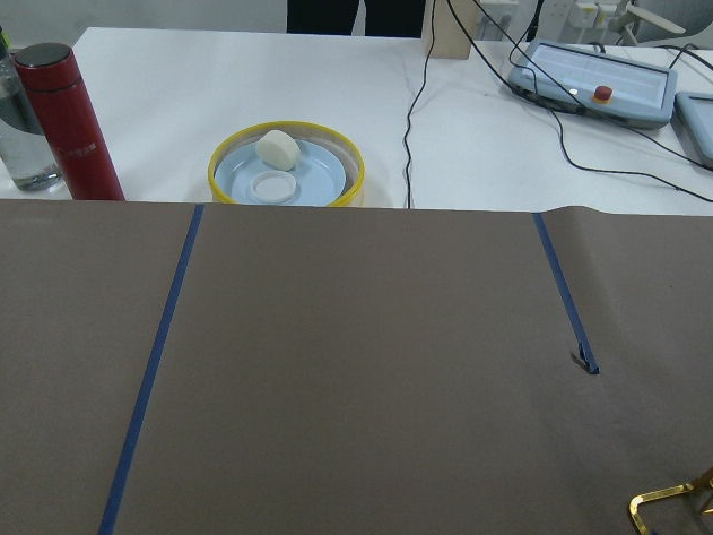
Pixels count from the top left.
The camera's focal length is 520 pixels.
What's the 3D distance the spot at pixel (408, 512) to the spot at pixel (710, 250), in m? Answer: Roughly 0.470 meters.
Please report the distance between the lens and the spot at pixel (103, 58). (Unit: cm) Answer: Roughly 105.7 centimeters.
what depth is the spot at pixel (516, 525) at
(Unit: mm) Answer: Roughly 392 millimeters.
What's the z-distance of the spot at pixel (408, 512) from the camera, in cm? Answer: Roughly 39.5 centimeters.
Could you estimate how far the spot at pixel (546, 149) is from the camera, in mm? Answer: Roughly 910 millimeters.
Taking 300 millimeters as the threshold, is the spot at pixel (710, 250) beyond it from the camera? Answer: Yes.
